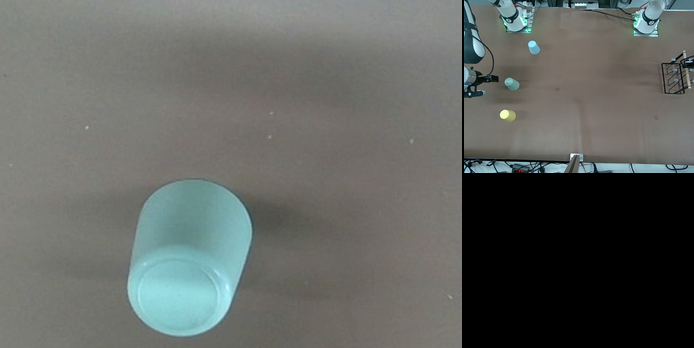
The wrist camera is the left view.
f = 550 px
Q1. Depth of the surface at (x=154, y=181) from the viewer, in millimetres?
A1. about 363 millimetres

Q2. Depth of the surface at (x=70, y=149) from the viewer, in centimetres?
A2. about 36.0 centimetres

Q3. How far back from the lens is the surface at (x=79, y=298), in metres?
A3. about 0.397 metres

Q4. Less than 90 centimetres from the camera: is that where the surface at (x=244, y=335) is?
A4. yes

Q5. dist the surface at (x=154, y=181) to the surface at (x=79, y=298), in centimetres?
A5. about 10.8 centimetres

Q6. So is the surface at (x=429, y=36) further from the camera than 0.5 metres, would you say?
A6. no

